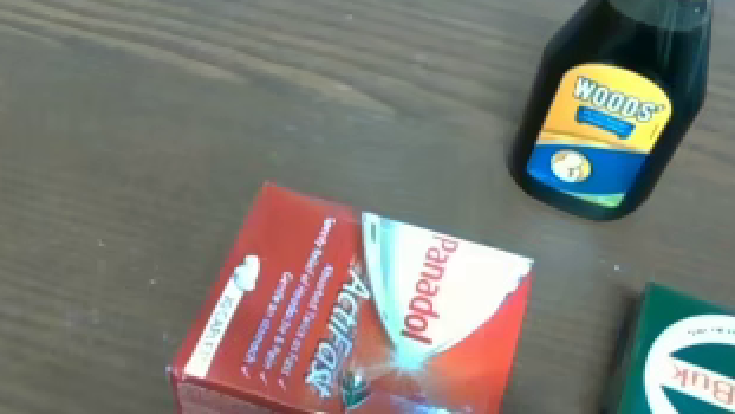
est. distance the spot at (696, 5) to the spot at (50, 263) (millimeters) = 213
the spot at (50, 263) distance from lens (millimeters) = 249
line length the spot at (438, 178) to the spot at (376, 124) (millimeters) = 36
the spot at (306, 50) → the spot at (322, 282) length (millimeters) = 147
